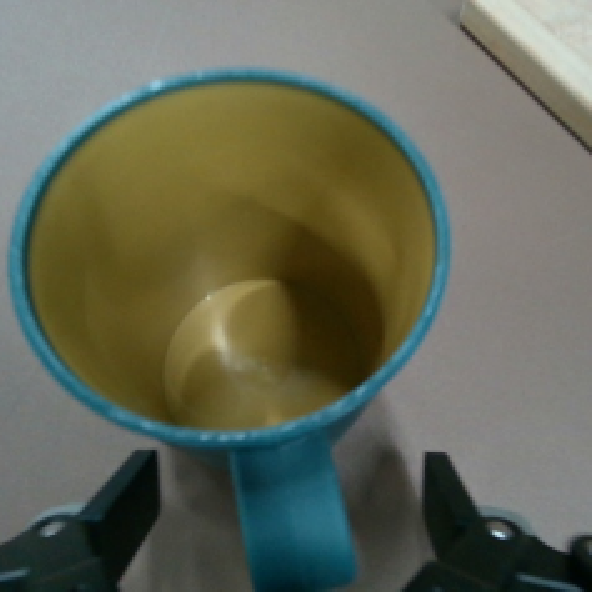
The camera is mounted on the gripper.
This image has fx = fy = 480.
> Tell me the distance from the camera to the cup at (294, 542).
~3.9 inches
